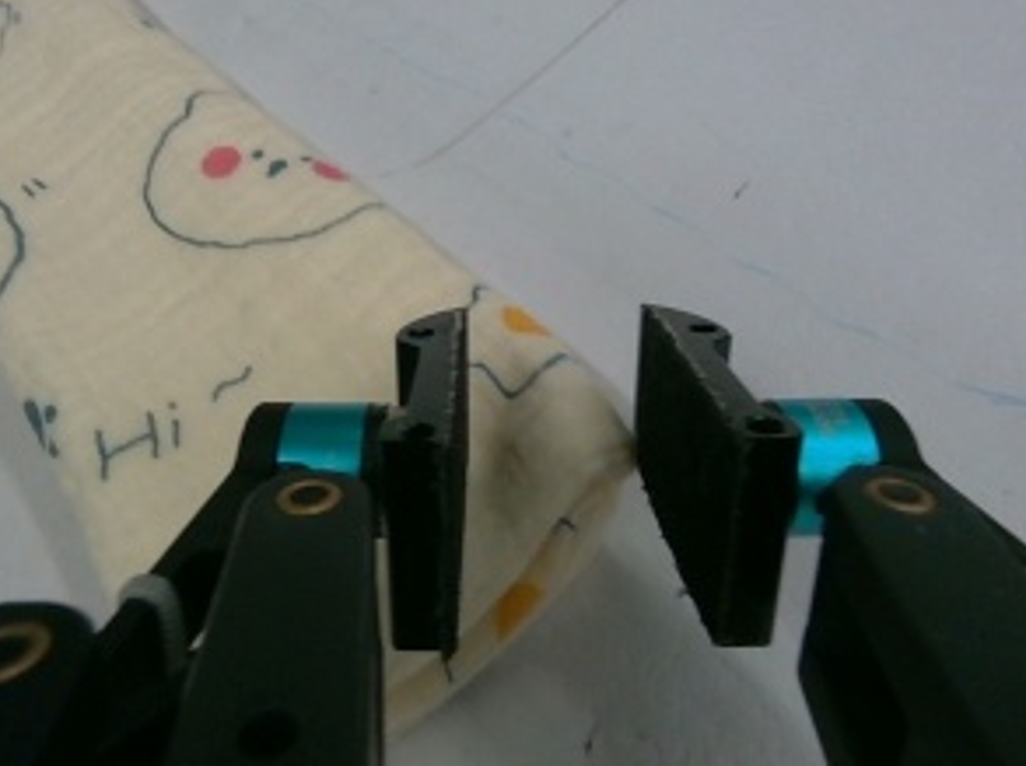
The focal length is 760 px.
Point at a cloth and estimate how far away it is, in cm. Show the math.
Position in the image: (190, 278)
Edges: (29, 419), (276, 119)
Apparent size = √((276 − 29)² + (419 − 119)²) = 389 px
True size ≈ 7.4 cm
Depth = focal length × true size ÷ apparent size = 760 × 7.4 ÷ 389 = 14.5 cm
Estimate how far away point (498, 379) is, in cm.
9.9
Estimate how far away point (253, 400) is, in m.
0.12
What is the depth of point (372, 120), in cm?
17.4
